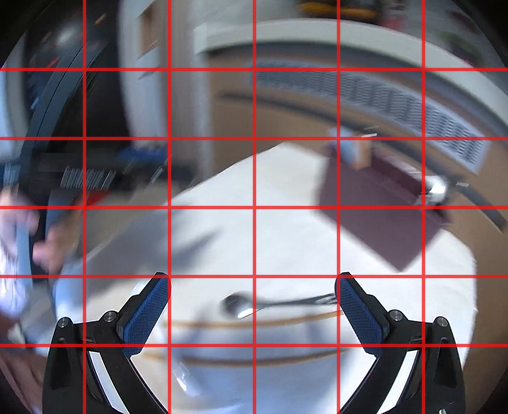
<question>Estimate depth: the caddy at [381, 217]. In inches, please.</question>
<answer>7.7 inches</answer>
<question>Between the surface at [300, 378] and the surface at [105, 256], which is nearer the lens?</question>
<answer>the surface at [300, 378]</answer>
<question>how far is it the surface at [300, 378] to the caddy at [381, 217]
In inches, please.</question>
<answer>7.7 inches</answer>
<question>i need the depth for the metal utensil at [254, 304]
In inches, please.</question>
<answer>7.3 inches</answer>
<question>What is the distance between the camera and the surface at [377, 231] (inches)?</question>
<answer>8.2 inches</answer>
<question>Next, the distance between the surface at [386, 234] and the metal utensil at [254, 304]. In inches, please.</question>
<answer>7.0 inches</answer>
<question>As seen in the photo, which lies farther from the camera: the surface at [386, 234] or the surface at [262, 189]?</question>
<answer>the surface at [262, 189]</answer>
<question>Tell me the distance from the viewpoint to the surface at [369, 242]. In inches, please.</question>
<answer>8.9 inches</answer>
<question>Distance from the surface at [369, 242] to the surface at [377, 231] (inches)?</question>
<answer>0.9 inches</answer>
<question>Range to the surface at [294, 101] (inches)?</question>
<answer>15.5 inches</answer>
